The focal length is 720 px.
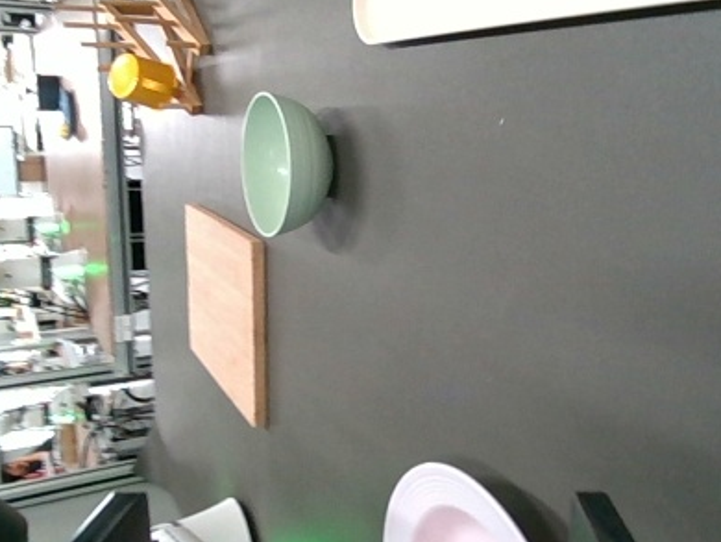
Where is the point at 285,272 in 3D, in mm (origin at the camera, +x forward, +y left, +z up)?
(798, 82, -2)

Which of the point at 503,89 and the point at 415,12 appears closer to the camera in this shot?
the point at 503,89

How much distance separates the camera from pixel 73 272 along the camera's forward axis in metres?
2.661

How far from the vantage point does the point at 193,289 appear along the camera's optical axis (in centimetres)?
113.2

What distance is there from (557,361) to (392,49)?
0.909ft

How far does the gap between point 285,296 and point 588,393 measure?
465 millimetres

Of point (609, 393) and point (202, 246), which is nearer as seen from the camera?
point (609, 393)

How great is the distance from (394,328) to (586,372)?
216 mm

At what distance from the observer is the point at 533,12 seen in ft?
1.316

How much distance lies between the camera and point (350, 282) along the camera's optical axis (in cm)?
65.2

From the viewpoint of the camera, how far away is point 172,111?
1211 mm

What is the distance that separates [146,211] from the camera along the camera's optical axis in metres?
1.490

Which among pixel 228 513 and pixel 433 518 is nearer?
pixel 433 518

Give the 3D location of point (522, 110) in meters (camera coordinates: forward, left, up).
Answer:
(0.421, -0.097, 0.096)

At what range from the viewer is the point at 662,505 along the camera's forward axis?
351 millimetres

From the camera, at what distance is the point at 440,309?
52.0cm

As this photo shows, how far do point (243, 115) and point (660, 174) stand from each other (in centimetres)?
63.6

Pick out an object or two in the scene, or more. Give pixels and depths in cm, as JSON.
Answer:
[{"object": "plate", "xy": [444, 528], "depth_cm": 50.9}]
